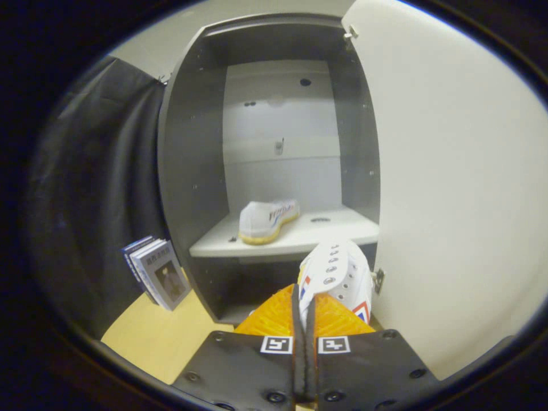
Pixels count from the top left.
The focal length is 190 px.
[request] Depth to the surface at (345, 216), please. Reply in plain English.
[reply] The image puts the surface at (345, 216) at a depth of 40.3 cm.
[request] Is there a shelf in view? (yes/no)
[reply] Yes.
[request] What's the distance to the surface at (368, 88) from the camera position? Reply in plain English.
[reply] The distance from the camera to the surface at (368, 88) is 25.2 cm.
